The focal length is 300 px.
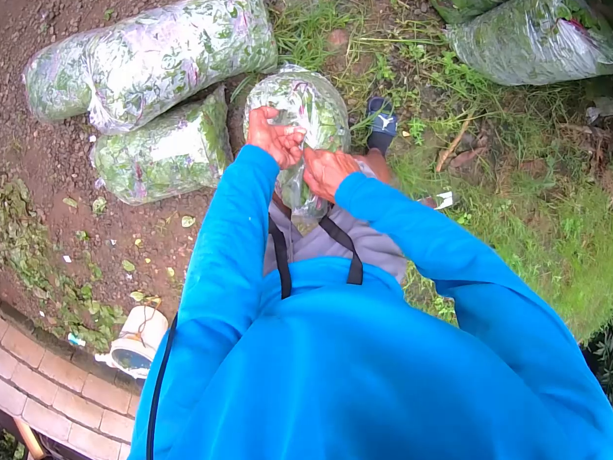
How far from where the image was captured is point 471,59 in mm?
824

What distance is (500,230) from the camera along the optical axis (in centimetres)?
131.6

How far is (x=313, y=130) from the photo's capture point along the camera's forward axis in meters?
0.537

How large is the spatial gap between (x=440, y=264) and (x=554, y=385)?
0.206 meters

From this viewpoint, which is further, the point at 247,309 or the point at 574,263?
the point at 574,263

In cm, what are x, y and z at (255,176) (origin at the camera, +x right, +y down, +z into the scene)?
(-7.1, -7.6, 41.7)

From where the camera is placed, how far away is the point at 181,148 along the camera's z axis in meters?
0.864

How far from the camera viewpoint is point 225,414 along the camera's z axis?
0.643 feet

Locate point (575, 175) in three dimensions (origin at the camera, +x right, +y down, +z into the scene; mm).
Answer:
(1533, -368, 1194)

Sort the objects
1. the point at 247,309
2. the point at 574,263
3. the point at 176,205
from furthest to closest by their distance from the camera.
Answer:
the point at 574,263 > the point at 176,205 > the point at 247,309

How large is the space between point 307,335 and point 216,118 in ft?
2.684

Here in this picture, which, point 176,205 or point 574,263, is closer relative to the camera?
point 176,205

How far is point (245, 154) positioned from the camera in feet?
1.405

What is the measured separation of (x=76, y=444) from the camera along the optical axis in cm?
117.6

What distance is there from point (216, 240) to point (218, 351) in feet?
0.446

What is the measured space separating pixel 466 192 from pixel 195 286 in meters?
1.244

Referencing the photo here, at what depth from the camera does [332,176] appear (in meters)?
0.493

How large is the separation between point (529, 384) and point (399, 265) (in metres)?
0.386

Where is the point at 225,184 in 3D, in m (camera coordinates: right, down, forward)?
(-0.111, -0.064, 0.403)

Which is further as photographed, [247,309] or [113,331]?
[113,331]

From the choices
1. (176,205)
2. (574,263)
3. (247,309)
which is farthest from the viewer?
(574,263)

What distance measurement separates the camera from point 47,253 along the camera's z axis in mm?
1300

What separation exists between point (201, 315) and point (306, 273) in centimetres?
23.8
